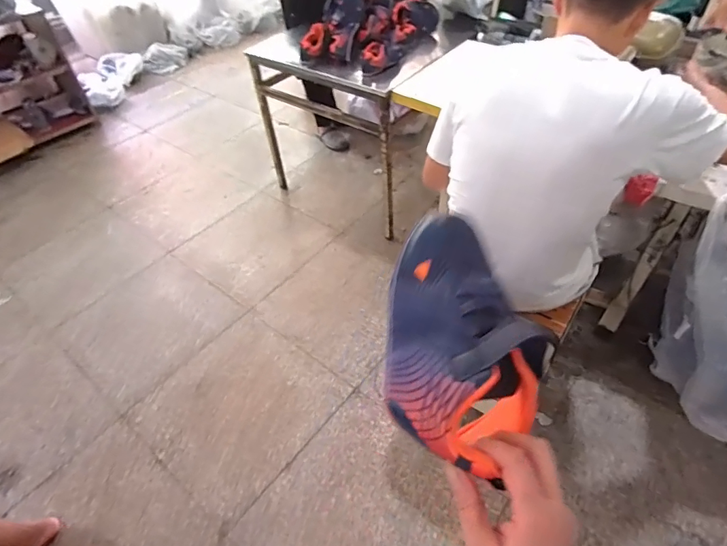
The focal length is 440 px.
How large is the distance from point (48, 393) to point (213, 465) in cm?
76.2

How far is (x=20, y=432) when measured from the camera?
156.9 cm

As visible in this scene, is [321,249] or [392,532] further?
[321,249]

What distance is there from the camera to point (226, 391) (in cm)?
166.0

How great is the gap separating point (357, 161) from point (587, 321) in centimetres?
149.0

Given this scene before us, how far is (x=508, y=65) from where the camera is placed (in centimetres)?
84.5

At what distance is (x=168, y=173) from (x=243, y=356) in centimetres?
135.1

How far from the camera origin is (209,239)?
2222 millimetres

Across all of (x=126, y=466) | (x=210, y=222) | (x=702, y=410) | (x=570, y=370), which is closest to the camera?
(x=702, y=410)

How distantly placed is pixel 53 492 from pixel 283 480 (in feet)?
2.462

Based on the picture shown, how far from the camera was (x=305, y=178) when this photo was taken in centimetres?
247.6

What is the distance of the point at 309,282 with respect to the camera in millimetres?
1978

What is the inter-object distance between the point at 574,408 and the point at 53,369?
1.988 meters

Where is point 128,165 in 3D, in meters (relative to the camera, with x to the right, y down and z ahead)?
(-1.371, -0.628, 2.573)

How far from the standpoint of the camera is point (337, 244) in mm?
2118

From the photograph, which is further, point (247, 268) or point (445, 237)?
point (247, 268)

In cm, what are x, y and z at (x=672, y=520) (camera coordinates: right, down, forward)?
(91.1, 72.9, 130.3)

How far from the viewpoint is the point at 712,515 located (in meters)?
1.310

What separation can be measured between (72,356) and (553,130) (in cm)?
191.1

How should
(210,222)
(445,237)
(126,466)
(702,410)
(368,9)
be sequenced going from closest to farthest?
1. (445,237)
2. (702,410)
3. (126,466)
4. (368,9)
5. (210,222)

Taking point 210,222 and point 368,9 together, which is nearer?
point 368,9

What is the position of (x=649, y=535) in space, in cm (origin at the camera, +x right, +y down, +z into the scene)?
(83.8, 77.0, 129.8)

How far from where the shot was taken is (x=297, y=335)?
5.896ft
